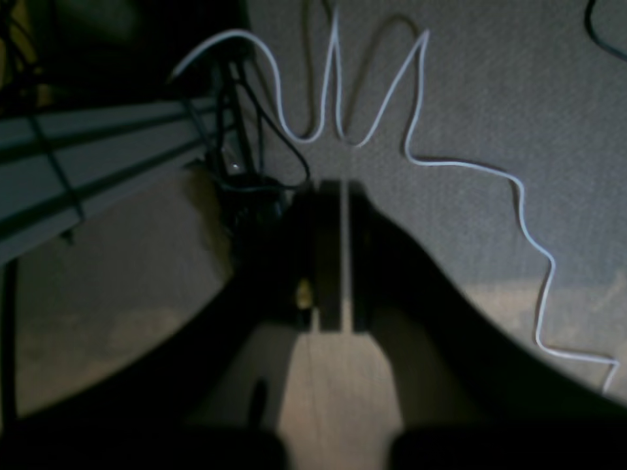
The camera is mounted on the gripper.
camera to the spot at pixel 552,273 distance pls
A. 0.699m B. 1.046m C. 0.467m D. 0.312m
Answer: A.
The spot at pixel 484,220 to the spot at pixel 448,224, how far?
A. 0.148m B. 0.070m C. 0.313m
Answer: B.
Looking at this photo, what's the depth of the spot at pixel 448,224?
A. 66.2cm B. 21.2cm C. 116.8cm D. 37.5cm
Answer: A.
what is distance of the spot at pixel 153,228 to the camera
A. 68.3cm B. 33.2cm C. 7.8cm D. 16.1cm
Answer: A.
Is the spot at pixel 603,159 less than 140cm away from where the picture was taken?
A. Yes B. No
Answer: A.
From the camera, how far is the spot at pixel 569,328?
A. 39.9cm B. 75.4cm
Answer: B.
